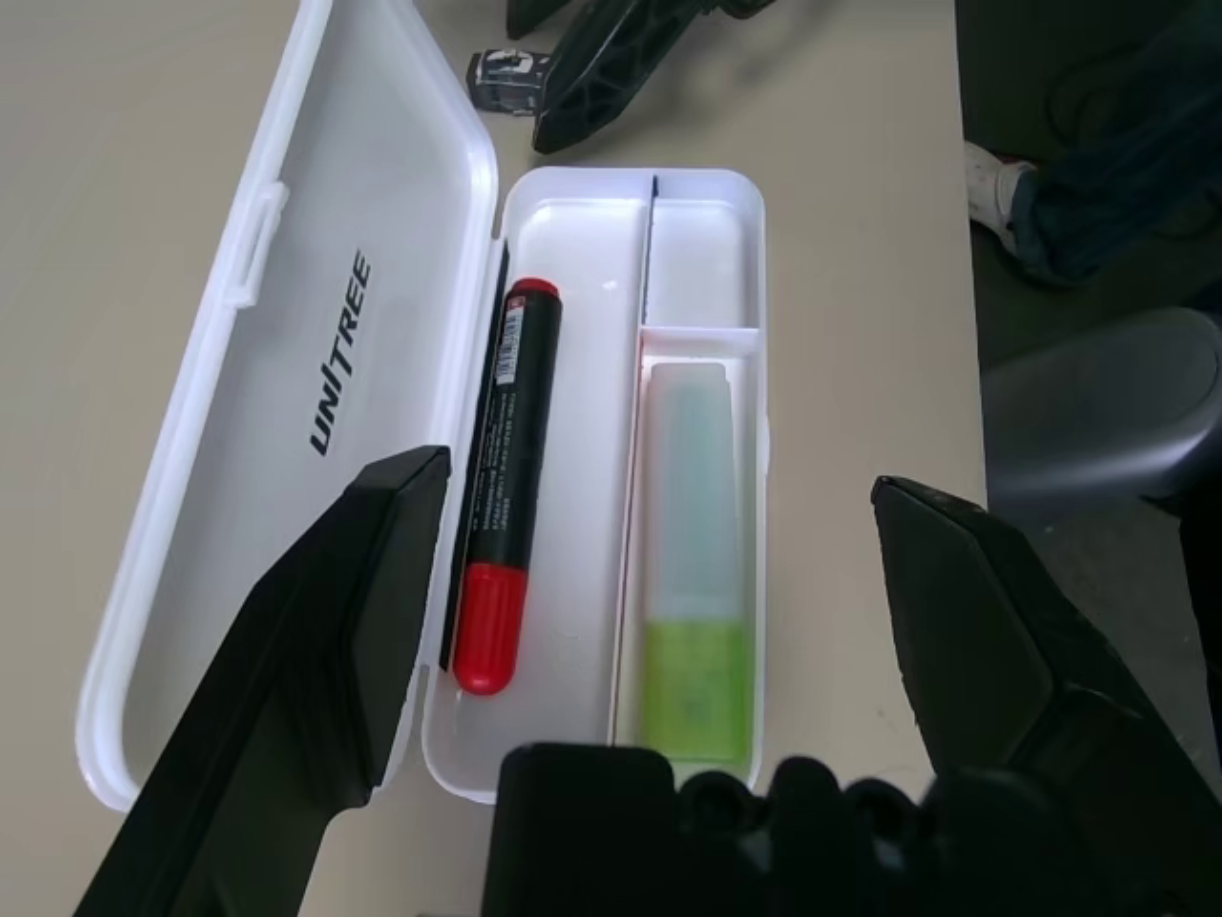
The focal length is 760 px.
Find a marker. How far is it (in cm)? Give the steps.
Location: (516, 428)
Edges: (480, 694), (534, 280)
Span in pixels = √((534 - 480)² + (694 - 280)²) = 418 px
Actual span ≈ 12.6 cm
Distance from the camera = focal length · actual span / span in pixels = 760 · 12.6 / 418 = 22.9 cm
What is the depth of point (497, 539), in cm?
21.0
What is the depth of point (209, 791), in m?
0.065
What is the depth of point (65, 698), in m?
0.211
